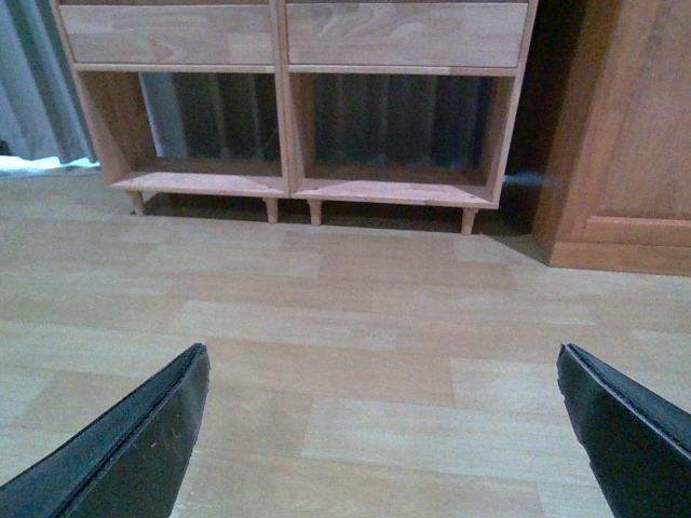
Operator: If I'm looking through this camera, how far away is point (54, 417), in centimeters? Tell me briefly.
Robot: Along the camera's viewing axis, point (54, 417) is 70.2 centimeters out.
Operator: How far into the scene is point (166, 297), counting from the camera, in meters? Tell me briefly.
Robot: Seen from the camera, point (166, 297) lies at a depth of 0.978 meters.
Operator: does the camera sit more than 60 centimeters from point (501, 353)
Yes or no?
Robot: Yes
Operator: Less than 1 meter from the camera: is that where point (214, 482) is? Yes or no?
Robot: Yes
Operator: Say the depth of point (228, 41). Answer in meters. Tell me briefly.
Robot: From the viewpoint of this photo, point (228, 41) is 1.070 meters away.
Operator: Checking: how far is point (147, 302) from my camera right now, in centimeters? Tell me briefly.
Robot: Measured from the camera, point (147, 302) is 96.3 centimeters away.
